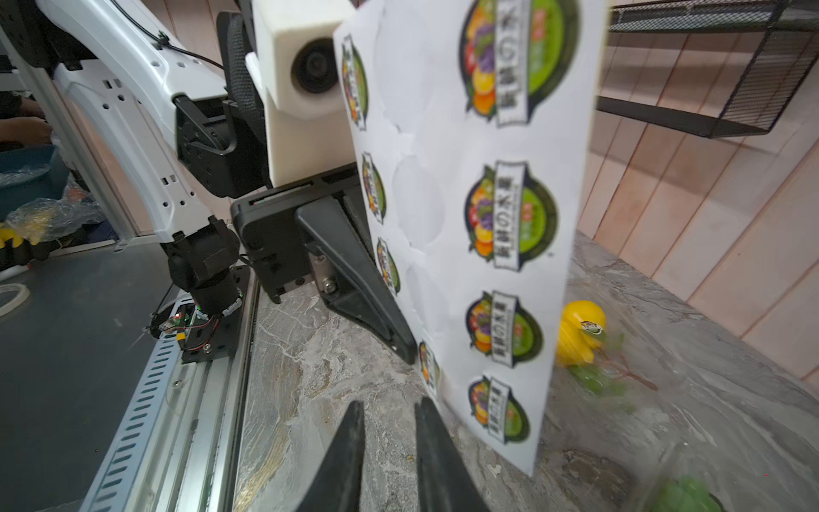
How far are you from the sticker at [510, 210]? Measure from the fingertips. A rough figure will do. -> 7 cm.
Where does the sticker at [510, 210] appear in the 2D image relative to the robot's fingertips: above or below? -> Above.
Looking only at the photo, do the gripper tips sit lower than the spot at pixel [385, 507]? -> No.
